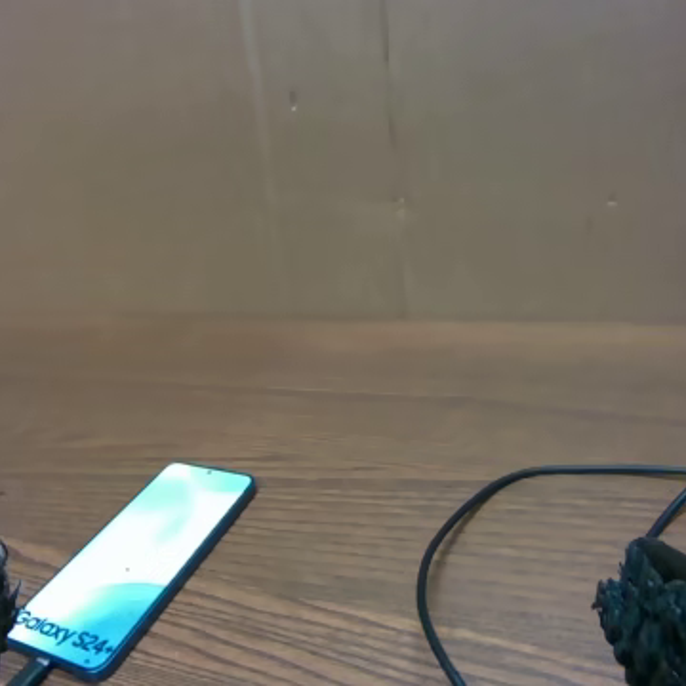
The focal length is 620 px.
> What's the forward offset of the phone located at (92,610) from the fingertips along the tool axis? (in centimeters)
16.9
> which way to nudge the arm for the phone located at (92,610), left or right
left
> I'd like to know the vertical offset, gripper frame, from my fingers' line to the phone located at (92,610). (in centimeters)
down: 20.0
